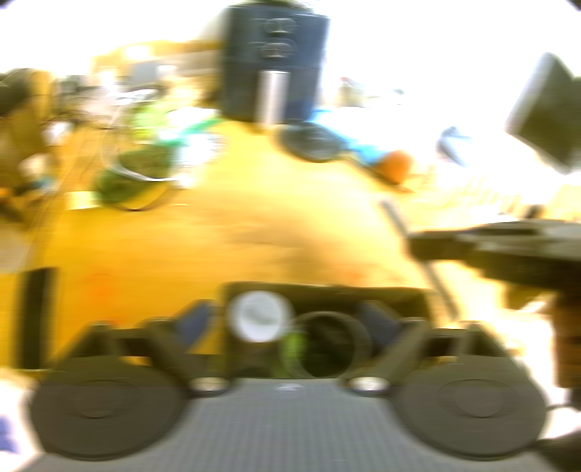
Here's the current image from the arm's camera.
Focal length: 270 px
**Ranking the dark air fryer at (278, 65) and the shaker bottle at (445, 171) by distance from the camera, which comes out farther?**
the dark air fryer

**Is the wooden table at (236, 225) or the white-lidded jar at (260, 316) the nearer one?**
the white-lidded jar

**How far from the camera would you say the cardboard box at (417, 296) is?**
290 mm

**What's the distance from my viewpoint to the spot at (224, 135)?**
544 mm

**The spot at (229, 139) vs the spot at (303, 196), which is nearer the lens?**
the spot at (303, 196)

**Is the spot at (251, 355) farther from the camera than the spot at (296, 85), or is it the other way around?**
the spot at (296, 85)

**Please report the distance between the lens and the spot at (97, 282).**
304 mm

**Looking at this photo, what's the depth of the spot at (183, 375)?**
62 mm

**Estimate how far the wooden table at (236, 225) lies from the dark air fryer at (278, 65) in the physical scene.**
348 mm

